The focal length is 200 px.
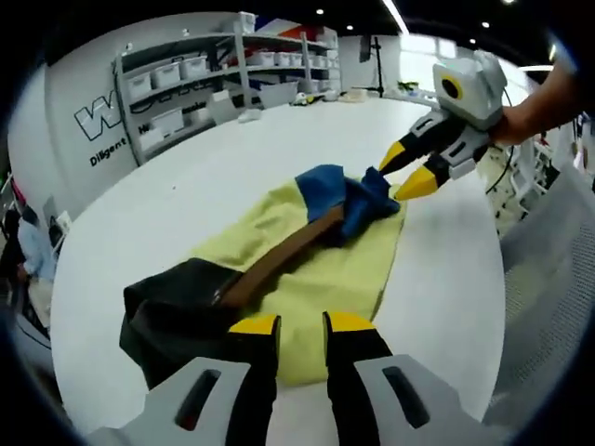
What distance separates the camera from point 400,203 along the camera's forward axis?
23.8cm

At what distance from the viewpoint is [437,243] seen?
0.596ft

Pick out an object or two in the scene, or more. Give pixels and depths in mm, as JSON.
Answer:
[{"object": "white table", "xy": [186, 186], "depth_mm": 370}]

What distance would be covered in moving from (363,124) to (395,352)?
0.659 meters

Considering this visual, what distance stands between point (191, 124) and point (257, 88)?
1589 mm

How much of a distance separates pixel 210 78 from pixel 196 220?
9.299 ft

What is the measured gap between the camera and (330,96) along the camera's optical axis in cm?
120.2

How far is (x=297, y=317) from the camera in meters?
0.144

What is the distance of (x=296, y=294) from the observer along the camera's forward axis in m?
0.161

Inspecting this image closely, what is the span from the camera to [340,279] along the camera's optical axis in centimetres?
16.8

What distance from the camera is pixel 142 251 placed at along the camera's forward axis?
22.5 centimetres

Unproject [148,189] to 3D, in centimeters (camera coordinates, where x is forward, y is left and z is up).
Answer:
(41.4, 41.6, 9.0)

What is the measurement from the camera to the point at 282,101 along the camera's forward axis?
1418 millimetres

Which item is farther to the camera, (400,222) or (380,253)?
(400,222)

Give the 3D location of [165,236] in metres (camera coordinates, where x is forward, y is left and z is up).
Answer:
(0.245, 0.204, -0.021)

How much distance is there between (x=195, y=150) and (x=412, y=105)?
4.824ft

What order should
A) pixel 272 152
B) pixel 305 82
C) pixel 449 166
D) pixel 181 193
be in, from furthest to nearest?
pixel 305 82 > pixel 272 152 > pixel 181 193 > pixel 449 166

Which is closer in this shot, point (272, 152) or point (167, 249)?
point (167, 249)
